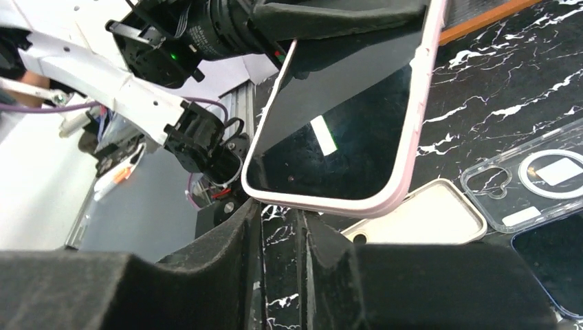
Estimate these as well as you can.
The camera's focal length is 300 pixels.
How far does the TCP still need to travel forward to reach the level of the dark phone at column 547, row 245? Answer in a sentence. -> The gripper's remaining advance to be level with the dark phone at column 547, row 245 is 23 mm.
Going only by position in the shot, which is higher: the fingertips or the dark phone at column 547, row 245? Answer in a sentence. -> The fingertips are higher in the shot.
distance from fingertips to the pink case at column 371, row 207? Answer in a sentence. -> Distance from the claw tips to the pink case at column 371, row 207 is estimated at 62 mm.
